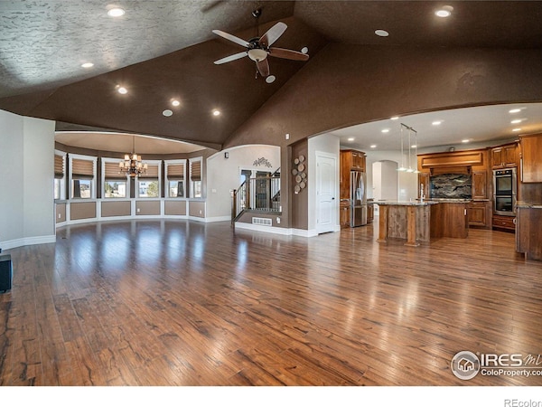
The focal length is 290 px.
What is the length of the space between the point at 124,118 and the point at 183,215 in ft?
17.5

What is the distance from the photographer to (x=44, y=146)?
6.10 m

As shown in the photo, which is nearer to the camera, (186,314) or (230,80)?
(186,314)

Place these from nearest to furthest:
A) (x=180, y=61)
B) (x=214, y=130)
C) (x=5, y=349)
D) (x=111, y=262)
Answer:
(x=5, y=349), (x=111, y=262), (x=180, y=61), (x=214, y=130)

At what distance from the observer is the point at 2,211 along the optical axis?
534 centimetres

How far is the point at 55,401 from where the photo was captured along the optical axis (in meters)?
1.49

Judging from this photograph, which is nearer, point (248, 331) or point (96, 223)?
point (248, 331)

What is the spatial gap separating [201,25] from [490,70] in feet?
13.8

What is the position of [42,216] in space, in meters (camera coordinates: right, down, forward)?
(-4.86, 0.28, 6.13)

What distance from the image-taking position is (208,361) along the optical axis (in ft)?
5.97

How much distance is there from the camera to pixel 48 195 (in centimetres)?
616

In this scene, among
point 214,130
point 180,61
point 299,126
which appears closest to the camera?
point 180,61

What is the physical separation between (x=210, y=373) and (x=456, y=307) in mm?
2299

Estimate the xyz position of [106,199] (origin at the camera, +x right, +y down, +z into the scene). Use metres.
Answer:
(-6.19, -0.15, 10.77)

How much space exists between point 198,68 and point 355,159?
5.46 metres

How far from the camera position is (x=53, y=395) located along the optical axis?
5.00ft

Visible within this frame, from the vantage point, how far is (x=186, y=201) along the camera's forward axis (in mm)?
11467

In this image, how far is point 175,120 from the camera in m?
7.63

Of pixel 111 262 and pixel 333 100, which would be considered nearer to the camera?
pixel 111 262

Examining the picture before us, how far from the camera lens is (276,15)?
4.90m

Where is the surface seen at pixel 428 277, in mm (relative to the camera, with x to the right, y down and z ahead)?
(1998, 932, 3609)

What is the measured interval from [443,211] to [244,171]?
7.28m

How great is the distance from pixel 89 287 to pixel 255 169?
9.04m
